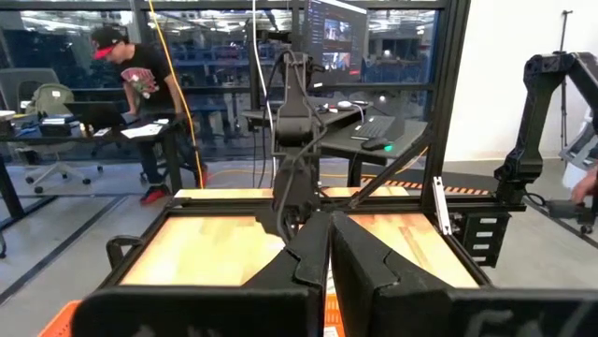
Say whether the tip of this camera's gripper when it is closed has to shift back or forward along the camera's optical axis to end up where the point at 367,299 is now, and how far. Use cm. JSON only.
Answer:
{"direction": "back", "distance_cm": 4.7}

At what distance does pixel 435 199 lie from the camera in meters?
0.744

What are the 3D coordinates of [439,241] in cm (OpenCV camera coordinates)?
(31.7, 16.2, 69.1)

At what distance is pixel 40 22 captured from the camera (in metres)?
3.312

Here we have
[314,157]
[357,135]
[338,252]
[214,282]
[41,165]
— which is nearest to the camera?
[338,252]

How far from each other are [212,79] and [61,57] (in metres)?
1.730

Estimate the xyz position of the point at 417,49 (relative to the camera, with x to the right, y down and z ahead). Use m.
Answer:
(1.372, -1.450, 3.569)

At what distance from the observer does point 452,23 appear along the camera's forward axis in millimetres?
621

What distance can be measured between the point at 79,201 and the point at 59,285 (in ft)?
3.928

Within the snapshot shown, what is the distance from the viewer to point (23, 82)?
2.952 m

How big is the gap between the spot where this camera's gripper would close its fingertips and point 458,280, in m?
0.584

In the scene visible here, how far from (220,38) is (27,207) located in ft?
8.076

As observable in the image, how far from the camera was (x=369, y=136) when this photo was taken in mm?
1268

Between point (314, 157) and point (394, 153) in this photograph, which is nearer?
point (314, 157)

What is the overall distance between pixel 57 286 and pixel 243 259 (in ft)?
5.829

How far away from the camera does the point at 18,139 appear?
1.947m

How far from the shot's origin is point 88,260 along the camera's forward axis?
1.966m

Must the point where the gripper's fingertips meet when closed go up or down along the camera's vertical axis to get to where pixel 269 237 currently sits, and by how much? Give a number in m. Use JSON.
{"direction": "down", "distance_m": 0.137}

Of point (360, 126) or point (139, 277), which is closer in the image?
point (139, 277)

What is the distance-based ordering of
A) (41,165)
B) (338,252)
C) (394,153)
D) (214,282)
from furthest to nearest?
(41,165)
(394,153)
(214,282)
(338,252)

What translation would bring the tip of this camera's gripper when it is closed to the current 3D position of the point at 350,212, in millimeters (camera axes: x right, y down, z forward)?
(123, 91, 712)

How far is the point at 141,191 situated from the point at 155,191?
312 millimetres

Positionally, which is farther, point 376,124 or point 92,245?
point 92,245

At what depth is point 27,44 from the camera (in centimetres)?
337.2

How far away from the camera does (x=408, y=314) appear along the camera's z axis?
0.045 metres

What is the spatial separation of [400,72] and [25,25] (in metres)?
4.276

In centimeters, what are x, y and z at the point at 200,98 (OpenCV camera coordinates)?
(-119.2, -85.6, 355.6)
